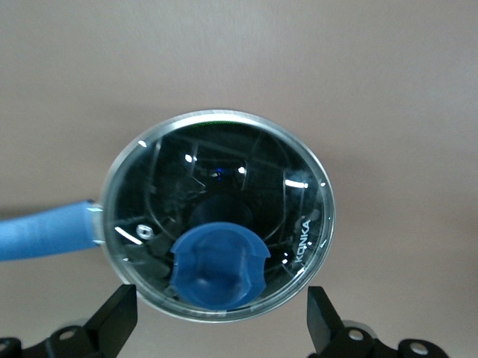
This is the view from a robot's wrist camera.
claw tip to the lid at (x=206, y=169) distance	8.6 cm.
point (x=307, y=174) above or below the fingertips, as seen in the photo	Above.
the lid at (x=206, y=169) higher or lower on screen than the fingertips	Higher.
